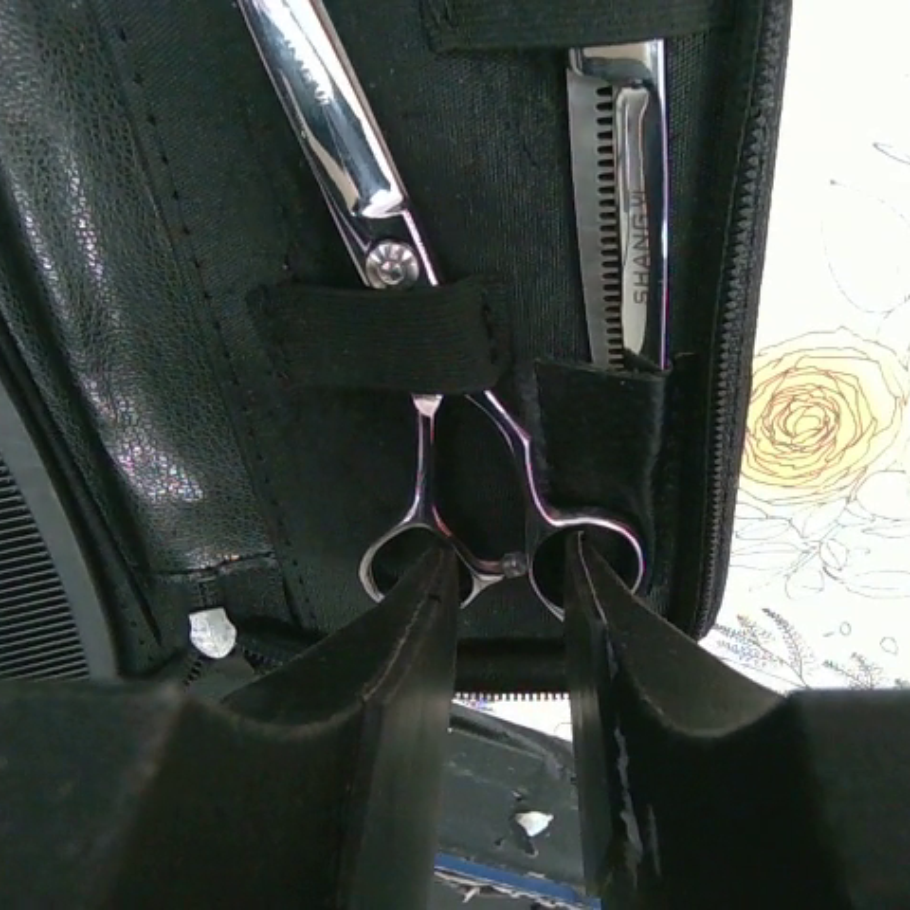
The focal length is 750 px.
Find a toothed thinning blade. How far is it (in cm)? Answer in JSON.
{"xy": [590, 95], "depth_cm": 9.8}
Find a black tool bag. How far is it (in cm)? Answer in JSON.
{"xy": [124, 226], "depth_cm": 11.2}
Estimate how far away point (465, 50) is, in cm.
9.7
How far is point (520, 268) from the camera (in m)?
0.117
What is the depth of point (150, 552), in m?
0.147
